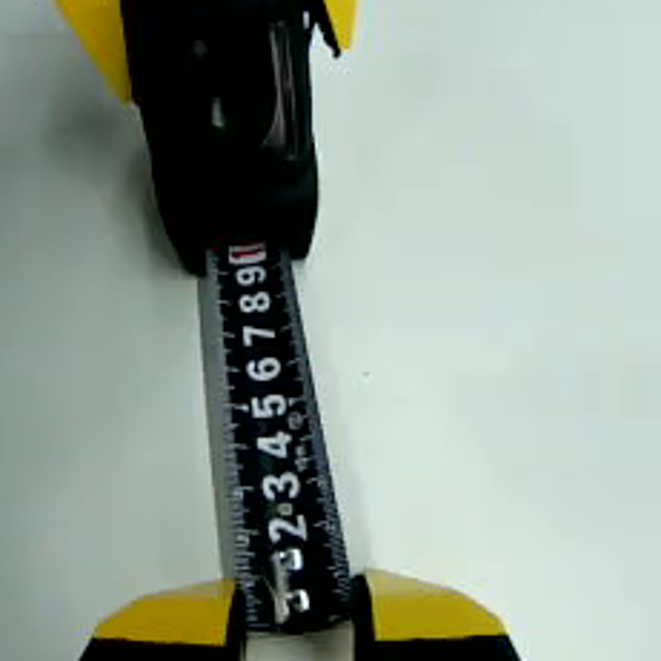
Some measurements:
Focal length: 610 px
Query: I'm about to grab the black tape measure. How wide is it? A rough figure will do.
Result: 23 mm
